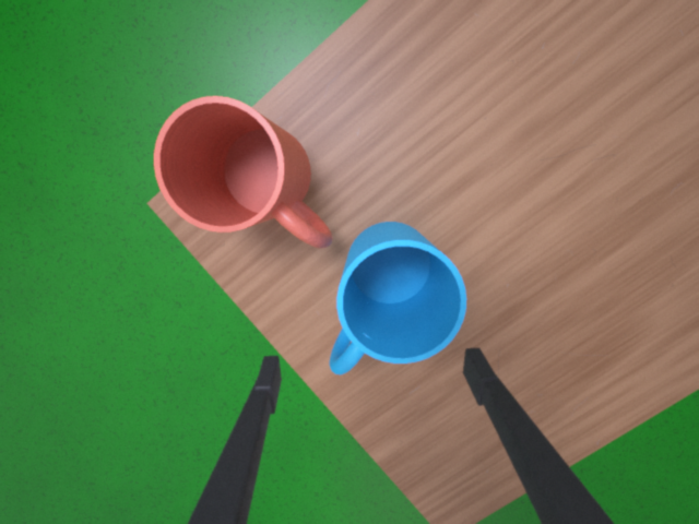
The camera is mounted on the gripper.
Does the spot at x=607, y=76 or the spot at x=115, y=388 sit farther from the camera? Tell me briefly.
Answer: the spot at x=115, y=388
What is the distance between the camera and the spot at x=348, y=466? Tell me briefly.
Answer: It's roughly 13.1 in from the lens.
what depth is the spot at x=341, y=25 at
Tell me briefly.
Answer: That's 10.4 in.
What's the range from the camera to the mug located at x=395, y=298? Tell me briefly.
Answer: It's about 11.7 in away.
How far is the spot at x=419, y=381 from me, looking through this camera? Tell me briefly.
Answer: It's 12.4 in away.
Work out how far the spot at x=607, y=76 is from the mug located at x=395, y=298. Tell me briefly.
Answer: My estimate is 8.5 in.
